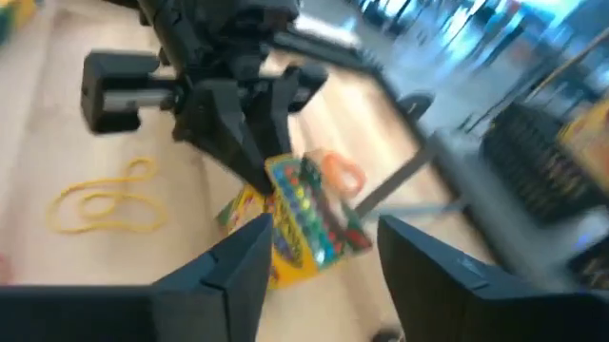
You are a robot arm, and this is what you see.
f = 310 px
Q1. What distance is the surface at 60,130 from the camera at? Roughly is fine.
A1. 26 centimetres

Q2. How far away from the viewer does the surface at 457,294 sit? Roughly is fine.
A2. 6 centimetres

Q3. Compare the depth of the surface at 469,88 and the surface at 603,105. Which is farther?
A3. The surface at 469,88

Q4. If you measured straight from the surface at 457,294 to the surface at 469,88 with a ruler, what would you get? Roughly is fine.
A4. 475 centimetres

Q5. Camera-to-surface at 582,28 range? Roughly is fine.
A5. 316 centimetres

